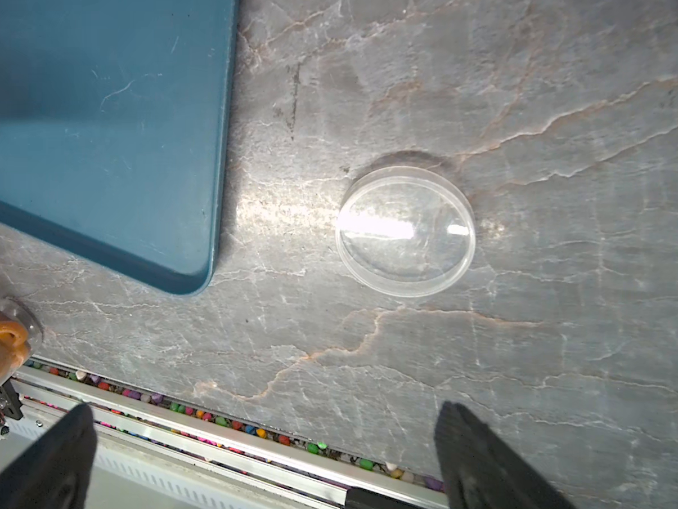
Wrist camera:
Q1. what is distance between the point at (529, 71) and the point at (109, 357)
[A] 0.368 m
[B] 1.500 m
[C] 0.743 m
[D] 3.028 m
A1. A

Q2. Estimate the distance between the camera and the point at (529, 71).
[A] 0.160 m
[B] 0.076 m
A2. A

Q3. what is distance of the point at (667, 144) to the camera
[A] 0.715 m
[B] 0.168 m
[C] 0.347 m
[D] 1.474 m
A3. B

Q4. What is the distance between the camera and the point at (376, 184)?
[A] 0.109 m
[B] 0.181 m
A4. B

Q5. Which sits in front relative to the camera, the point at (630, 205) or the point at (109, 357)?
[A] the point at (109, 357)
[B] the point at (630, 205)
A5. B

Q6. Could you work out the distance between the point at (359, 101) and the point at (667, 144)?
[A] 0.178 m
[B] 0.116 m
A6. B

